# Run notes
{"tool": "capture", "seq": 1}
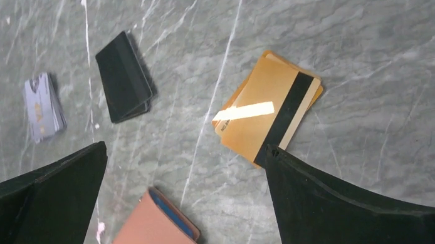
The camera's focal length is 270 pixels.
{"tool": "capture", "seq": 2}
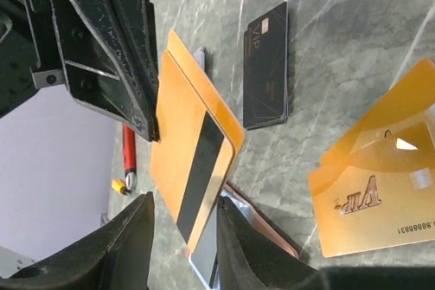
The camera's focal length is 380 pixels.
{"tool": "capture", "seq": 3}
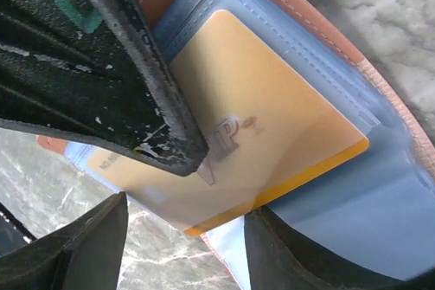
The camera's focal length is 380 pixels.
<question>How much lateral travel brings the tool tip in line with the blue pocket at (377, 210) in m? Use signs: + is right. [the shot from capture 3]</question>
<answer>0.059</answer>
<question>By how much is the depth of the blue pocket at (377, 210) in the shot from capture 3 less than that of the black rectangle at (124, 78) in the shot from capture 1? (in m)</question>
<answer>0.195</answer>
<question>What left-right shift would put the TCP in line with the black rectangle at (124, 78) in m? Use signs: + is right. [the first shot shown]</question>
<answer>-0.072</answer>
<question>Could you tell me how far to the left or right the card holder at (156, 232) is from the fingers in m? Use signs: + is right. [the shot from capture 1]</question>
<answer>-0.033</answer>
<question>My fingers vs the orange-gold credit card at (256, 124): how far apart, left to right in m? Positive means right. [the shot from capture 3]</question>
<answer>0.022</answer>
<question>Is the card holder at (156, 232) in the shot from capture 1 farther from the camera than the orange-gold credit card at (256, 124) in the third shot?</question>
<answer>yep</answer>
